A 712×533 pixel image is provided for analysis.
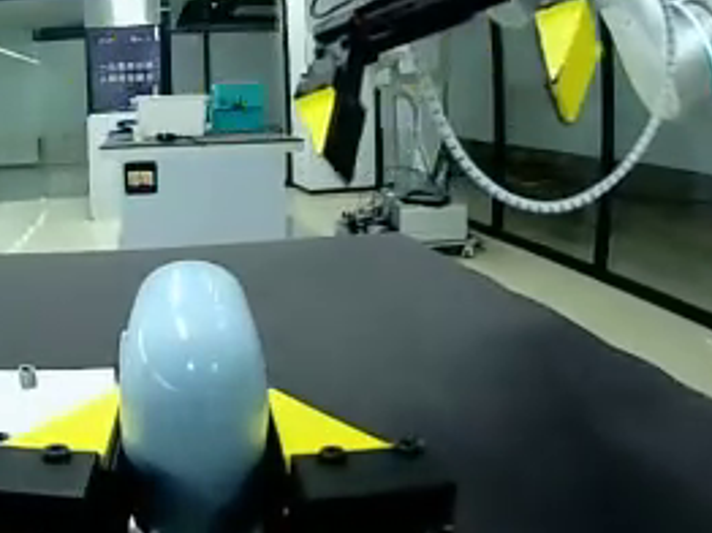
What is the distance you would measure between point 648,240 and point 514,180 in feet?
3.81

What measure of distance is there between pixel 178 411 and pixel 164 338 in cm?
1.2

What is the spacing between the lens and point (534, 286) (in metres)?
2.71

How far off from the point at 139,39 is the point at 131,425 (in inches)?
177.44

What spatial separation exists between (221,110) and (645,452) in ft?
9.43

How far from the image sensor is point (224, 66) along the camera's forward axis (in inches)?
184.38

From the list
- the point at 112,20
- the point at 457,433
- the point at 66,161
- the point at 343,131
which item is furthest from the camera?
the point at 66,161

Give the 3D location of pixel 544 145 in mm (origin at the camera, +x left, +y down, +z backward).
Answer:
(-1182, -686, -3329)

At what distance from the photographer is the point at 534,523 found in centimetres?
23.0

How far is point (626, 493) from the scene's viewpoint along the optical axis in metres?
0.24

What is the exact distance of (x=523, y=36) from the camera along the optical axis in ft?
11.05

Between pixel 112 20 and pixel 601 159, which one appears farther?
pixel 112 20

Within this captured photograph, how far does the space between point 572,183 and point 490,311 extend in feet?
9.57

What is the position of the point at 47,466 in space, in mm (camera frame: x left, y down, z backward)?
(45, 33, -76)

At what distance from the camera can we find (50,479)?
0.07 meters

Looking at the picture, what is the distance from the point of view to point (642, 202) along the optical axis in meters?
2.69

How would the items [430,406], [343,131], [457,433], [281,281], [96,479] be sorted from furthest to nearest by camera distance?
[281,281]
[430,406]
[457,433]
[343,131]
[96,479]

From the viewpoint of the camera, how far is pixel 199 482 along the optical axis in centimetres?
8.9

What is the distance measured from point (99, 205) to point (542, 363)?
12.592 ft

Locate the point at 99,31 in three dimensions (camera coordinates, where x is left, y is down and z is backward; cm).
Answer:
(193.5, -180.7, -381.1)

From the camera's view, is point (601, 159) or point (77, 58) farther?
point (77, 58)

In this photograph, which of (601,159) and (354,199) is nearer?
(601,159)

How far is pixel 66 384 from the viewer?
0.32 meters
